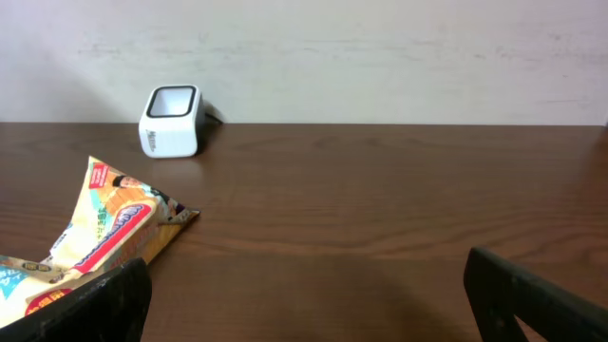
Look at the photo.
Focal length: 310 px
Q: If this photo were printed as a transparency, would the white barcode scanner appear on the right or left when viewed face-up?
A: Left
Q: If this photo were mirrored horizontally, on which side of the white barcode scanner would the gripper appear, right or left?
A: Left
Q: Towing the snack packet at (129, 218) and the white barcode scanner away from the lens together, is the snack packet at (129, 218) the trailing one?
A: Yes
